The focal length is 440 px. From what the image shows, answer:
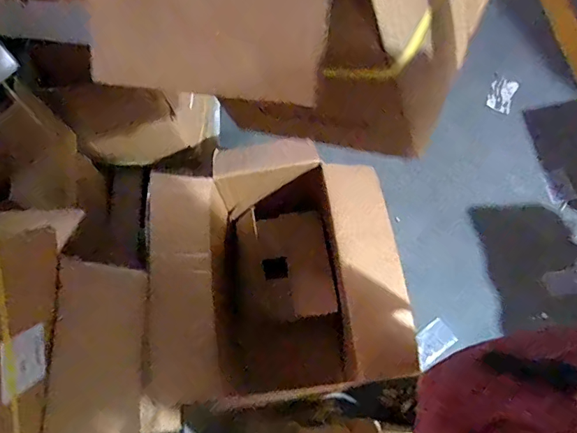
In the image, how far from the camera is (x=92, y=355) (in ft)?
2.258

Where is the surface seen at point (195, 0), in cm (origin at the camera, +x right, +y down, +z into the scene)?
(-8.1, -18.9, 38.7)

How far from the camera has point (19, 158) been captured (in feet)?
2.736

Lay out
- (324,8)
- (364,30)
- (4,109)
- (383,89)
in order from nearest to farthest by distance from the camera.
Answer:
1. (324,8)
2. (364,30)
3. (383,89)
4. (4,109)

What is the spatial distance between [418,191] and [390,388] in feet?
2.472

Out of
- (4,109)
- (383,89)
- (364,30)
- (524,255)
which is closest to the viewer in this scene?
(364,30)

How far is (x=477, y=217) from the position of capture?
145.5 centimetres

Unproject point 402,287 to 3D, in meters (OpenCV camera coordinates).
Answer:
(0.257, 0.160, 0.999)

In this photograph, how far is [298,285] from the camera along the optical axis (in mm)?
1263

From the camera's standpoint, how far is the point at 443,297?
1.516 meters

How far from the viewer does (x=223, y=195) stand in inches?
47.49

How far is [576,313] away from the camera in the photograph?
1305 mm

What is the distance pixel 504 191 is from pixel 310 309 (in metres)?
0.762

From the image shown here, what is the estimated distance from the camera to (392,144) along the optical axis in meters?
0.552

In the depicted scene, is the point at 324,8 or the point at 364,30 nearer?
the point at 324,8

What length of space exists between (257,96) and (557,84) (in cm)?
144.8

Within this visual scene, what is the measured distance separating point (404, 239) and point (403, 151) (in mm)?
1069

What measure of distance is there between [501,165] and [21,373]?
1.409 m

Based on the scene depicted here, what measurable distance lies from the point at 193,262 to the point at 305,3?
758 millimetres

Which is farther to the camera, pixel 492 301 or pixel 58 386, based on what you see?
pixel 492 301

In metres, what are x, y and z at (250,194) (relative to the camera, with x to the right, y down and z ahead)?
(-0.103, -0.060, 1.198)

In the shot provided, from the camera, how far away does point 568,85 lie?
1468mm

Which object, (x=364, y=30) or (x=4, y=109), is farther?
(x=4, y=109)
